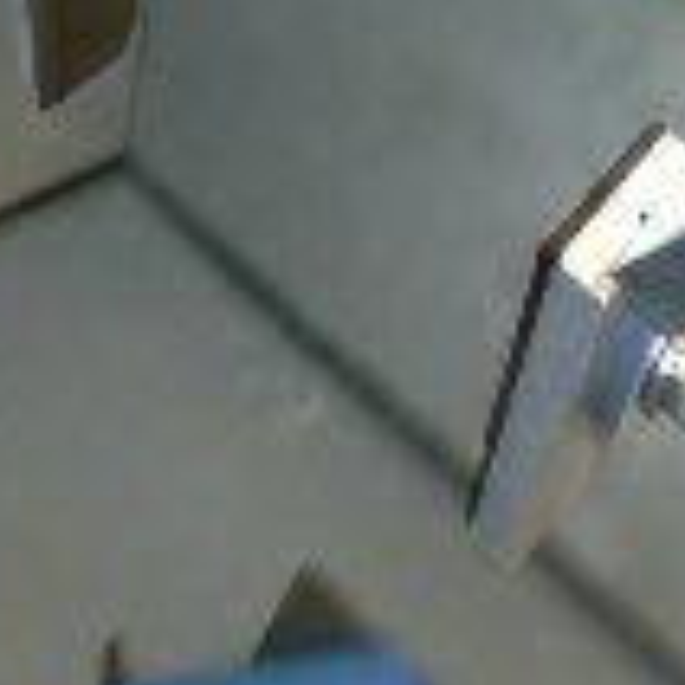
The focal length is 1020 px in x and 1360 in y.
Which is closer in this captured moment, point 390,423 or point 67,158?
point 390,423

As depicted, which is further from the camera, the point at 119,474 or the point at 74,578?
the point at 119,474

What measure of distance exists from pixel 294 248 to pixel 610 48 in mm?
170

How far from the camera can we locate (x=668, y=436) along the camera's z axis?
0.46m

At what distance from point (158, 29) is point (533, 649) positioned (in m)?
0.35

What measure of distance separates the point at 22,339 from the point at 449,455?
8.30 inches

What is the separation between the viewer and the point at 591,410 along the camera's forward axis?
4.48 inches

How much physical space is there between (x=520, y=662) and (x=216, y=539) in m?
0.13

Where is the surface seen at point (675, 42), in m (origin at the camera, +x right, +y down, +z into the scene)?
(0.153, -0.104, 0.506)

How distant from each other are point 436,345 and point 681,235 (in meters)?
0.40

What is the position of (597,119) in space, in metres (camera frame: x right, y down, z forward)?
(0.119, -0.078, 0.507)

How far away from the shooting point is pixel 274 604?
417mm

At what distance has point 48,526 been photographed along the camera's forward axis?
1.353ft

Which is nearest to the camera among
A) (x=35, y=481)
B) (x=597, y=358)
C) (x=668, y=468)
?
(x=597, y=358)

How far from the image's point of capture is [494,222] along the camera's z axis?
1.675 ft

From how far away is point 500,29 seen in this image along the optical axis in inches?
21.01

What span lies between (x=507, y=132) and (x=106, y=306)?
0.21 m

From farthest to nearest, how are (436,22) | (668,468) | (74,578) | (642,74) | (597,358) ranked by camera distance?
(436,22) > (642,74) > (668,468) > (74,578) > (597,358)

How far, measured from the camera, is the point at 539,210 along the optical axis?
1.658 ft

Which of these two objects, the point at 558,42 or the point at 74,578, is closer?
the point at 74,578

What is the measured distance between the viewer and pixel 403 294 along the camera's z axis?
516 mm

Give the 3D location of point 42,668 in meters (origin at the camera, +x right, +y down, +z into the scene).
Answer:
(-0.114, 0.093, 0.368)

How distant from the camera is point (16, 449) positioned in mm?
437
